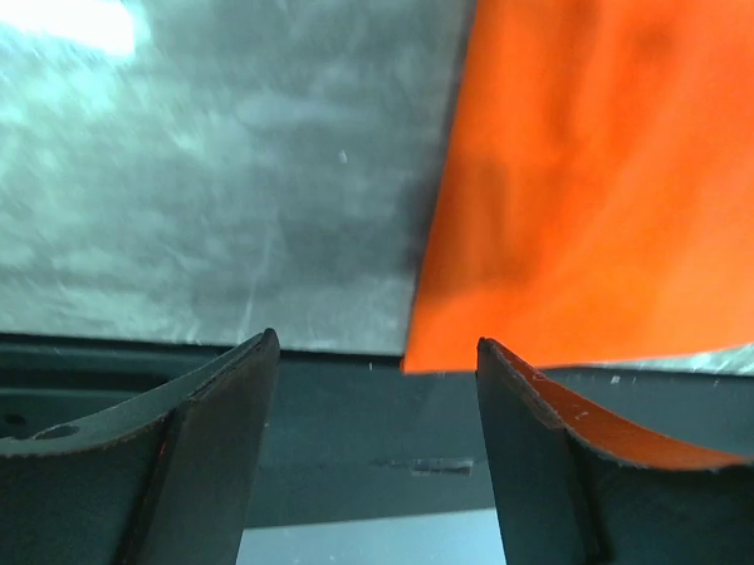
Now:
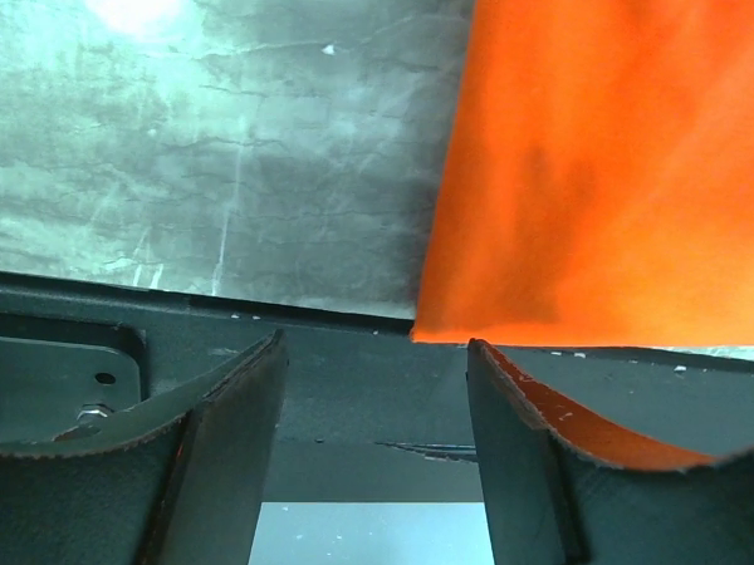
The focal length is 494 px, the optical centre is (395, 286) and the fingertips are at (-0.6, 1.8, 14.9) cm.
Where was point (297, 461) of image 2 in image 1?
[300, 486]
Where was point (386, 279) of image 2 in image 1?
[381, 323]
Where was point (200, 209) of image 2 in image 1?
[234, 275]
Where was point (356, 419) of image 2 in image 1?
[352, 443]
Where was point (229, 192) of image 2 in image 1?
[258, 262]
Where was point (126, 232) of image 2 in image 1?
[172, 297]
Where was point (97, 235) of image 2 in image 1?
[147, 301]
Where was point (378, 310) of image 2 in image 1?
[374, 348]
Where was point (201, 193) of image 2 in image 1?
[236, 263]
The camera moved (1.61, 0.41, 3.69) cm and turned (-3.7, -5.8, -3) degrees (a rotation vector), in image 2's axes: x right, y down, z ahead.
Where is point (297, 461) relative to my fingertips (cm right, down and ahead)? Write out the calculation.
Match in image 1: (300, 486)
Lens distortion: small
Corrected for the turn = (300, 486) rotated by (3.7, 5.8, 3) degrees = (344, 443)
Shift in x = 344 - 297 = 47 px
Pixels from centre = 344 - 395 = -51 px
Depth = (focal length * move right - pixels from centre * move ahead) / shift = (494 * 1.61 - (-51) * 3.69) / 47 = (795.34 - (-188.19)) / 47 = 983.53 / 47 = 20.9 cm
Right of the camera = (x - centre x) * depth / focal length = (297 - 395) * 20.9 / 494 = -4.1 cm
Down from the camera = (y - centre y) * depth / focal length = (461 - 286) * 20.9 / 494 = 7.4 cm
Offset = (right, down, depth) - fingertips = (-4.1, 7.4, 20.9) - (-0.6, 1.8, 14.9) = (-3.5, 5.6, 6.0) cm
Is that point where the fingertips would close? no
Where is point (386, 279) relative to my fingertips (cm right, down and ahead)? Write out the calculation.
Match in image 1: (381, 323)
Lens distortion: small
Corrected for the turn = (381, 323) rotated by (3.7, 5.8, 3) degrees = (430, 292)
Shift in x = 430 - 386 = 44 px
Pixels from centre = 430 - 395 = 35 px
Depth = (focal length * move right - pixels from centre * move ahead) / shift = (494 * 1.61 - 35 * 3.69) / 44 = (795.34 - 129.15) / 44 = 666.19 / 44 = 15.1 cm
Right of the camera = (x - centre x) * depth / focal length = (386 - 395) * 15.1 / 494 = -0.3 cm
Down from the camera = (y - centre y) * depth / focal length = (279 - 286) * 15.1 / 494 = -0.2 cm
Offset = (right, down, depth) - fingertips = (-0.3, -0.2, 15.1) - (-0.6, 1.8, 14.9) = (0.3, -2.0, 0.2) cm
Is that point where the fingertips would close? no
